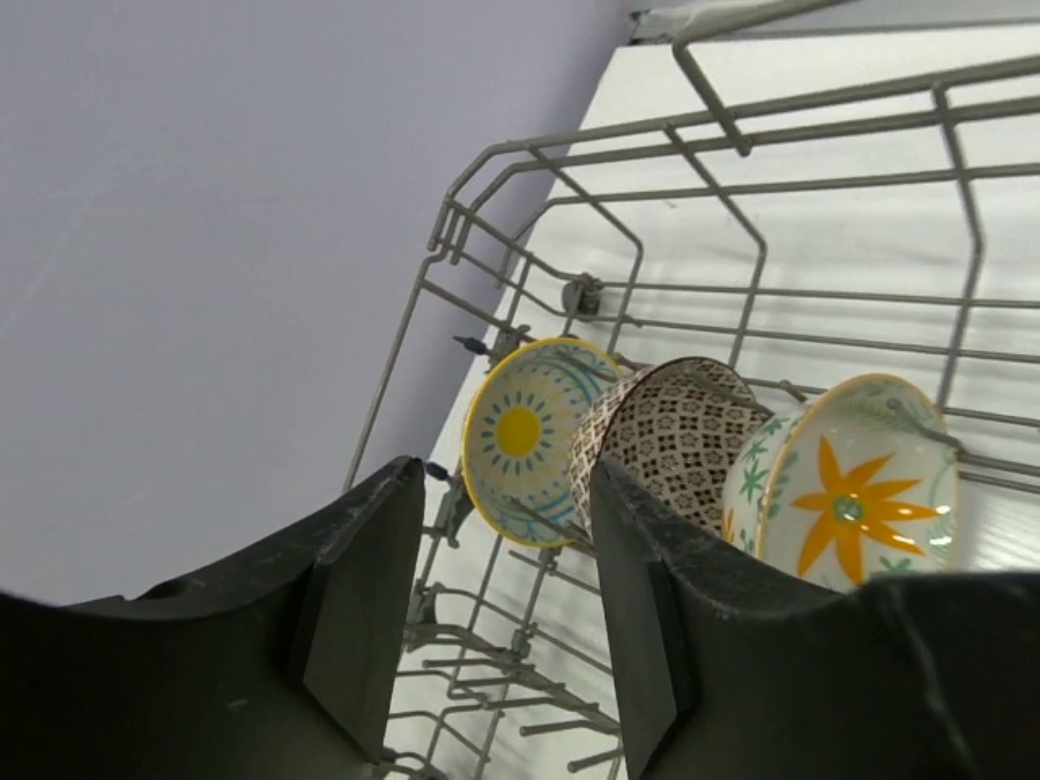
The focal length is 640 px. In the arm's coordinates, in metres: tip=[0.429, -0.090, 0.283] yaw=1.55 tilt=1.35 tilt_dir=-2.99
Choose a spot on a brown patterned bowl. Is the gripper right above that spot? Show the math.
Brown patterned bowl: at (673, 431)
Where the gripper would land: (803, 571)
Error right in the image ≈ -0.044 m
Error up in the image ≈ 0.074 m
Image right, in the arm's axes = (cos(yaw), sin(yaw)) = (cos(1.55), sin(1.55)) = (0.021, 1.000)
Image up, in the arm's axes = (-sin(yaw), cos(yaw)) = (-1.000, 0.021)
Move = error right × image right + error up × image up = -0.044 × (0.021, 1.000) + 0.074 × (-1.000, 0.021) = (-0.075, -0.042) m
Target = tip + move = (0.429, -0.090) + (-0.075, -0.042) = (0.354, -0.132) m
Length of the move = √((-0.075)² + (-0.042)²) = 0.086 m
Lined up (within 0.02 m)? 0.086 ≥ 0.02, so no
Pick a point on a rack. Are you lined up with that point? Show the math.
Rack: at (897, 239)
Where the gripper would land: (803, 571)
Error right in the image ≈ 0.079 m
Error up in the image ≈ 0.174 m
Image right, in the arm's axes = (cos(yaw), sin(yaw)) = (cos(1.55), sin(1.55)) = (0.021, 1.000)
Image up, in the arm's axes = (-sin(yaw), cos(yaw)) = (-1.000, 0.021)
Move = error right × image right + error up × image up = 0.079 × (0.021, 1.000) + 0.174 × (-1.000, 0.021) = (-0.172, 0.083) m
Target = tip + move = (0.429, -0.090) + (-0.172, 0.083) = (0.257, -0.007) m
Length of the move = √((-0.172)² + 0.083²) = 0.191 m
Lined up (within 0.02 m)? 0.191 ≥ 0.02, so no
